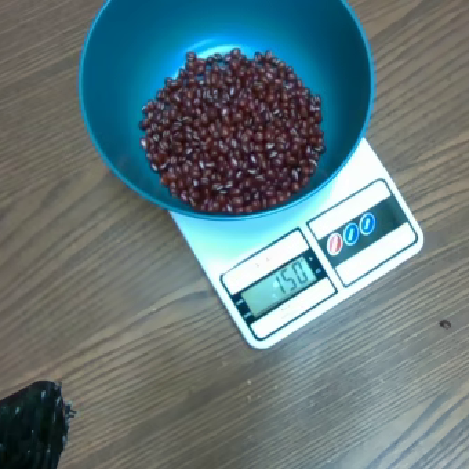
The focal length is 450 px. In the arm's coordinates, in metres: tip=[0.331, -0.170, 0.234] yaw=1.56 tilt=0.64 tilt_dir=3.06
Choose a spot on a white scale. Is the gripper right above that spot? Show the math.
White scale: at (287, 261)
Where the gripper would land: (265, 354)
Error right in the picture ≈ 0.015 m
Error up in the picture ≈ 0.067 m
Picture right, in the arm's axes = (cos(yaw), sin(yaw)) = (cos(1.56), sin(1.56)) = (0.011, 1.000)
Picture up, in the arm's axes = (-sin(yaw), cos(yaw)) = (-1.000, 0.011)
Move = error right × picture right + error up × picture up = 0.015 × (0.011, 1.000) + 0.067 × (-1.000, 0.011) = (-0.067, 0.016) m
Goal = tip + move = (0.331, -0.170) + (-0.067, 0.016) = (0.264, -0.154) m
Distance to move = √((-0.067)² + 0.016²) = 0.069 m
Lined up (within 0.02 m)? 0.069 ≥ 0.02, so no
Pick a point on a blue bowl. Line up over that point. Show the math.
Blue bowl: at (146, 32)
Where the gripper would land: (265, 354)
Error right in the picture ≈ -0.081 m
Error up in the picture ≈ 0.206 m
Picture right, in the arm's axes = (cos(yaw), sin(yaw)) = (cos(1.56), sin(1.56)) = (0.011, 1.000)
Picture up, in the arm's axes = (-sin(yaw), cos(yaw)) = (-1.000, 0.011)
Move = error right × picture right + error up × picture up = -0.081 × (0.011, 1.000) + 0.206 × (-1.000, 0.011) = (-0.207, -0.079) m
Goal = tip + move = (0.331, -0.170) + (-0.207, -0.079) = (0.124, -0.249) m
Distance to move = √((-0.207)² + (-0.079)²) = 0.222 m
Lined up before moving (within 0.02 m)? 0.222 ≥ 0.02, so no
